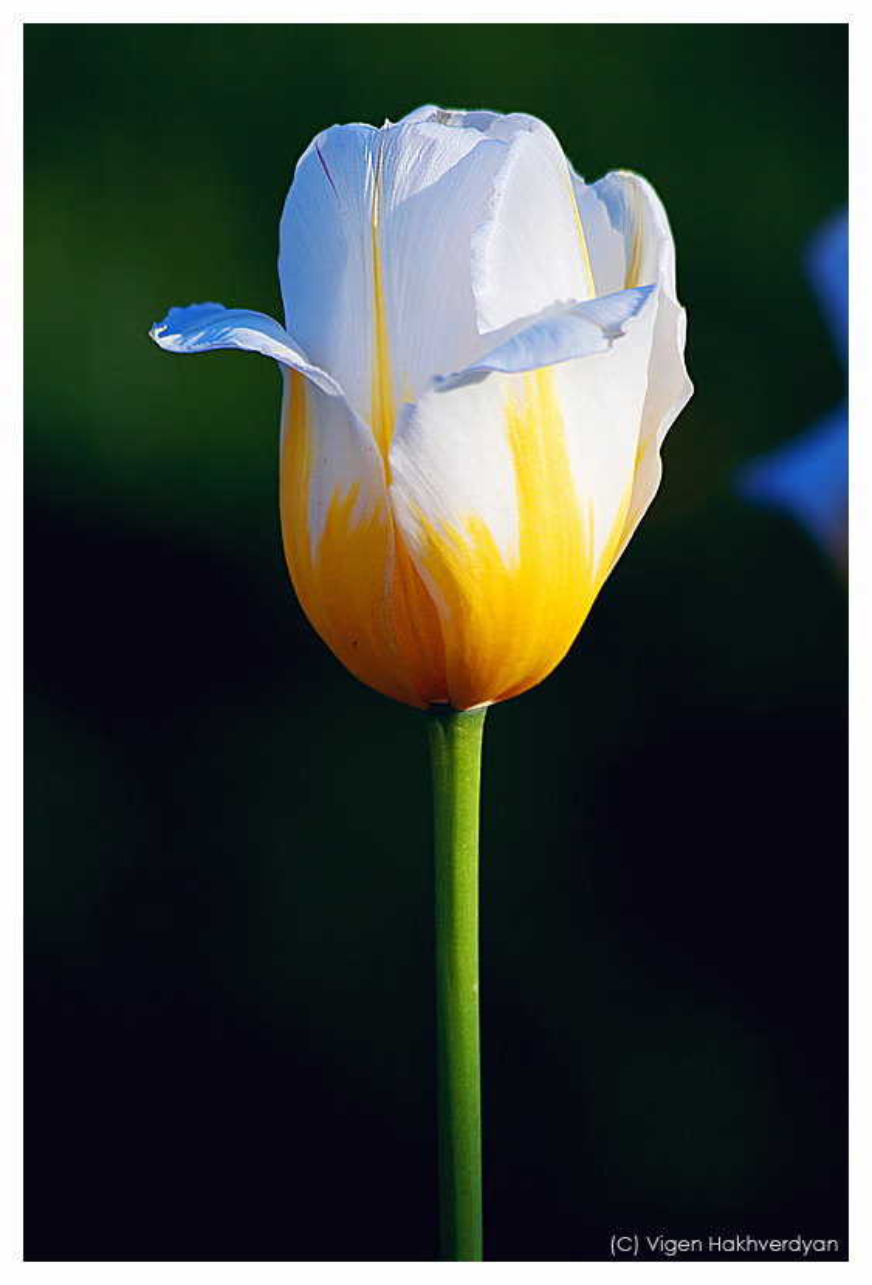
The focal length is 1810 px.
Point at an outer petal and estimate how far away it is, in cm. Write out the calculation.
Position in the image: (518, 507)
Opposite edges: (456, 705), (651, 296)
Span in pixels = √((651 − 456)² + (705 − 296)²) = 453 px
Actual span ≈ 4.9 cm
Depth = focal length × actual span / span in pixels = 1810 × 4.9 / 453 = 19.6 cm
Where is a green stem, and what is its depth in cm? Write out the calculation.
Position in the image: (456, 976)
Opposite edges: (456, 711), (460, 1259)
Span in pixels = √((460 − 456)² + (1259 − 711)²) = 548 px
Actual span ≈ 6.1 cm
Depth = focal length × actual span / span in pixels = 1810 × 6.1 / 548 = 20.1 cm
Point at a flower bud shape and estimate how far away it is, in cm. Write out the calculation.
Position in the image: (459, 395)
Opposite edges: (454, 706), (468, 112)
Span in pixels = √((468 − 454)² + (706 − 112)²) = 594 px
Actual span ≈ 6.4 cm
Depth = focal length × actual span / span in pixels = 1810 × 6.4 / 594 = 19.5 cm
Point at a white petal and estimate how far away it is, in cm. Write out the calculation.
Position in the image: (629, 267)
Opposite edges: (620, 551), (623, 174)
Span in pixels = √((623 − 620)² + (551 − 174)²) = 377 px
Actual span ≈ 4.3 cm
Depth = focal length × actual span / span in pixels = 1810 × 4.3 / 377 = 20.6 cm
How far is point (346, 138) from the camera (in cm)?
19.8
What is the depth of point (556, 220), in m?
0.19
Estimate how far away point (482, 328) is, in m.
0.19
